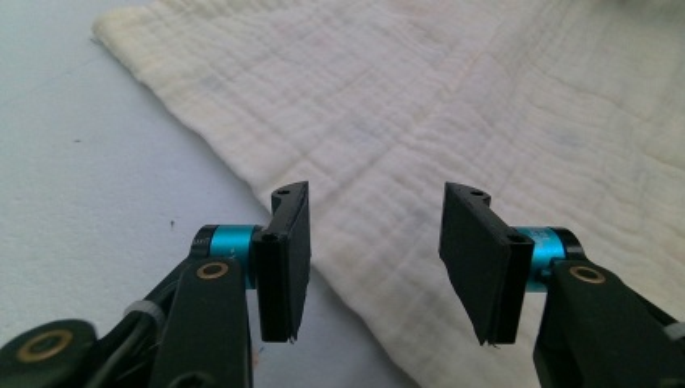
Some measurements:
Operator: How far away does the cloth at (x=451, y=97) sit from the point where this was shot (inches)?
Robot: about 6.6 inches
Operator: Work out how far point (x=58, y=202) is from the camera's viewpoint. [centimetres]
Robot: about 12.8 centimetres
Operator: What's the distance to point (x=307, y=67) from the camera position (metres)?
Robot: about 0.175 metres
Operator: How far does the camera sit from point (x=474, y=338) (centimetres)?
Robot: about 11.2 centimetres
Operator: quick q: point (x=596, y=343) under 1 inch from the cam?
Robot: no
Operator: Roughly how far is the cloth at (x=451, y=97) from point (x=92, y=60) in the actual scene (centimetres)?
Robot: about 17.4 centimetres
